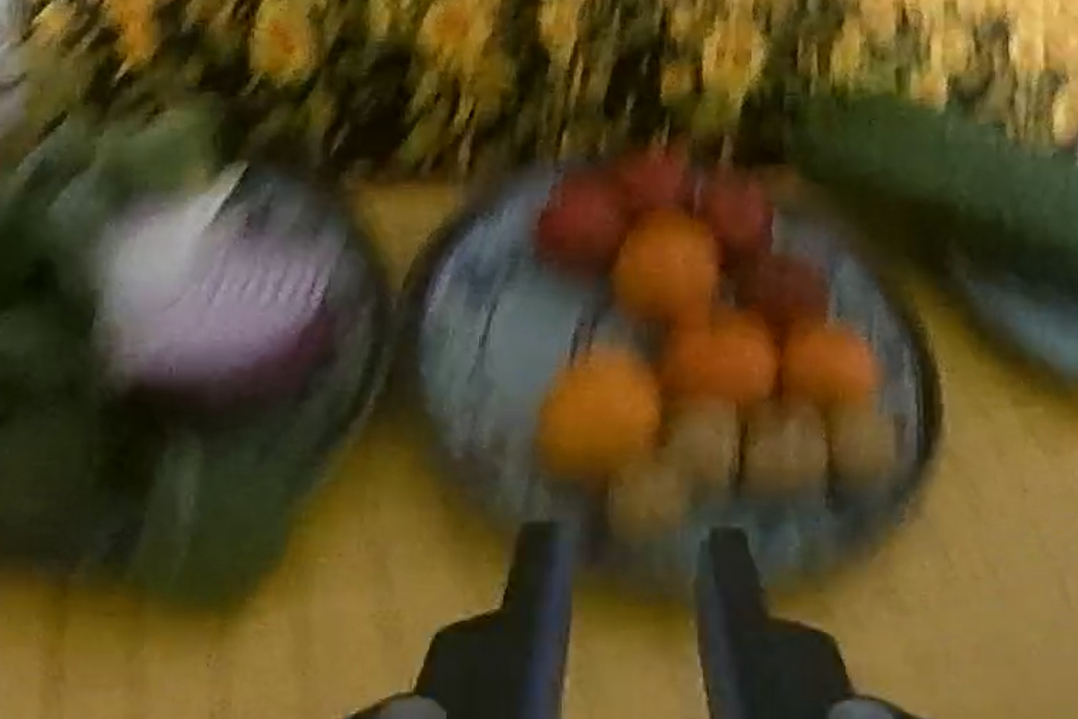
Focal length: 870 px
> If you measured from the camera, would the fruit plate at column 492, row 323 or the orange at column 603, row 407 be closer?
The orange
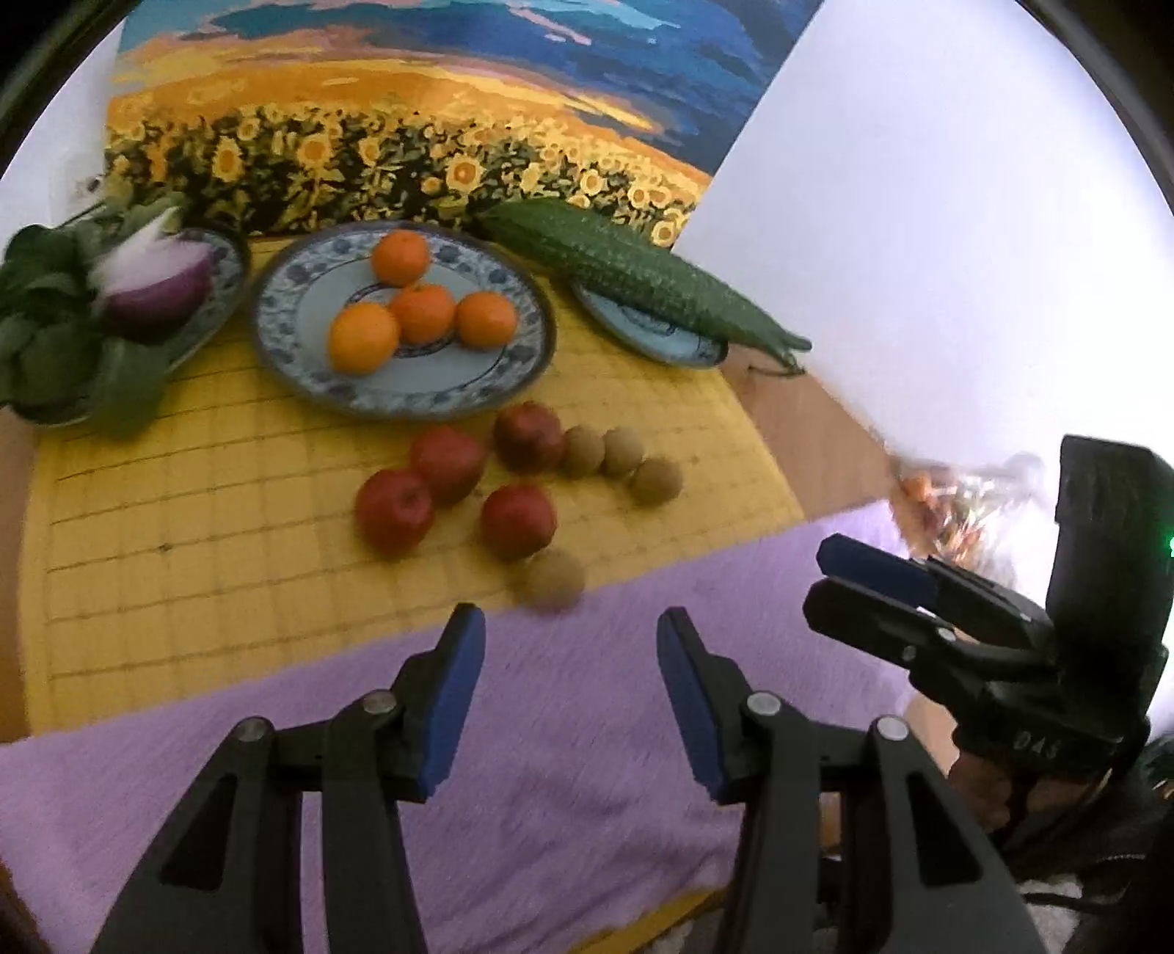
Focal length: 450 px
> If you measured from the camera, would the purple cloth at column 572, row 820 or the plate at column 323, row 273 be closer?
The purple cloth
